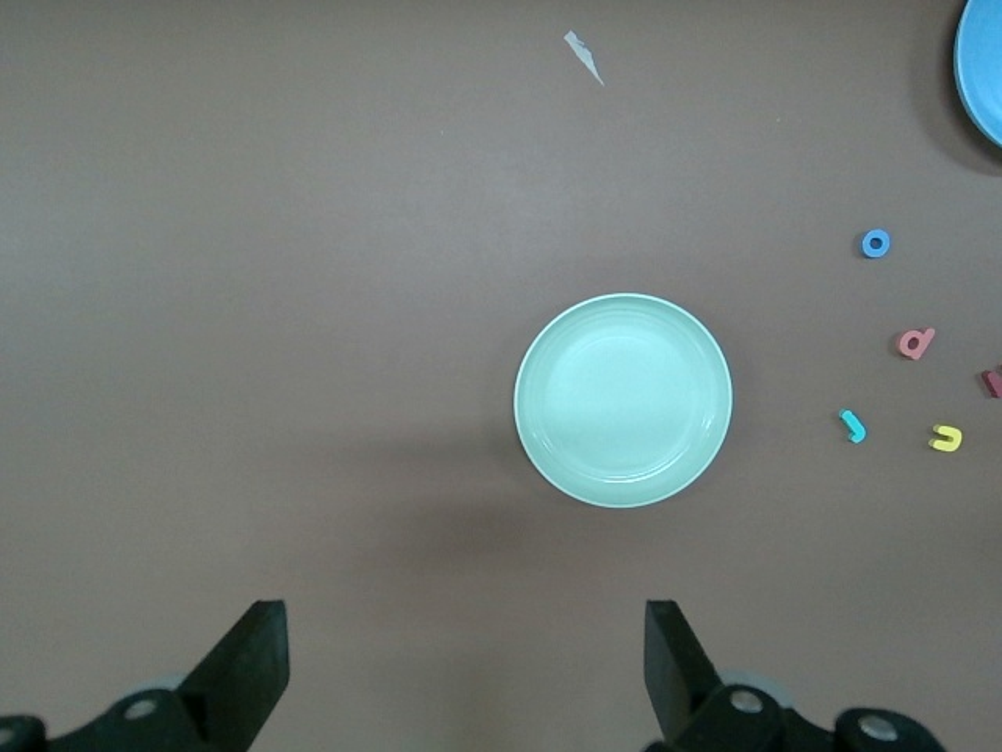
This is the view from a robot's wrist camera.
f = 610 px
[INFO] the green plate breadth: 7.8 inches
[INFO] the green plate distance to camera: 22.4 inches
